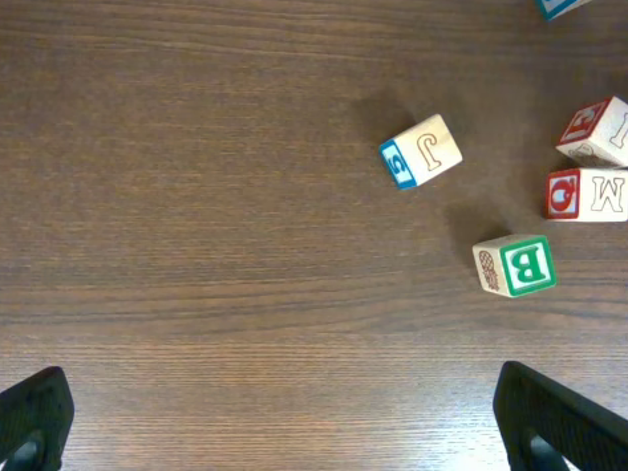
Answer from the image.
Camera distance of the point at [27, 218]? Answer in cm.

24.3 centimeters

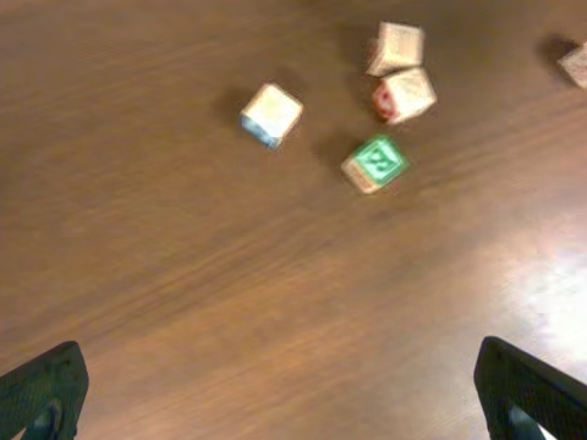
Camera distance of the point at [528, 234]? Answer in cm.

33.7 centimeters

